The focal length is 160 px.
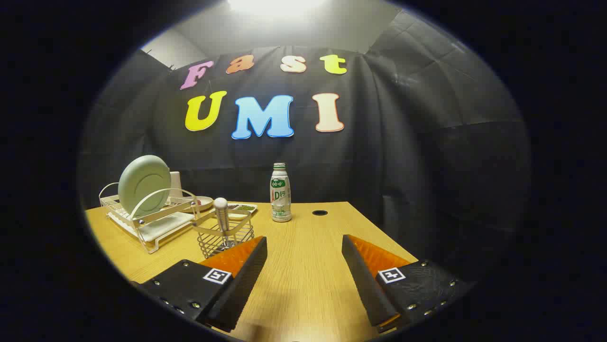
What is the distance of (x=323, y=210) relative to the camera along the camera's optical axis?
551mm

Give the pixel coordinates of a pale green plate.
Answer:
(143, 185)

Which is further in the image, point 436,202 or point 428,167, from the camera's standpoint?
point 428,167

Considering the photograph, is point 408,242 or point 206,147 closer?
point 408,242

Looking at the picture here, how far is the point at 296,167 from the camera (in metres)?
0.849

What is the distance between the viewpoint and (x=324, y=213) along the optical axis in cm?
50.7

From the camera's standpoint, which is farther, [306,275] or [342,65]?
[342,65]

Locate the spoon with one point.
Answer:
[221, 213]

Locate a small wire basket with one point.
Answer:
(223, 233)

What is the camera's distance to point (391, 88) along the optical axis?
0.682 meters

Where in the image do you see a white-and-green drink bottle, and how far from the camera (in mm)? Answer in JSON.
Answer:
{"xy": [280, 192], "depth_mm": 455}

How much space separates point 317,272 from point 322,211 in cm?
34.7

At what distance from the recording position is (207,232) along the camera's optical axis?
173 millimetres

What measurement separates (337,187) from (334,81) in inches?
32.20

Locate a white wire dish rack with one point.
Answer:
(142, 223)

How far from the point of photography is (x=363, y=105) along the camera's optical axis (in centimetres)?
84.8

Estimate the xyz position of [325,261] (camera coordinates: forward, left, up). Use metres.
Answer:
(0.217, -0.029, -0.156)

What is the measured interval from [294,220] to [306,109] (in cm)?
72.8

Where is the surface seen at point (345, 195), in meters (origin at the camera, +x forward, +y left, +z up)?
(0.861, -0.215, -0.122)

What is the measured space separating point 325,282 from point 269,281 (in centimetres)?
7.4

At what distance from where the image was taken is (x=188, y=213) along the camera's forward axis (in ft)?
1.315

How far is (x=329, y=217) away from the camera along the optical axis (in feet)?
1.526
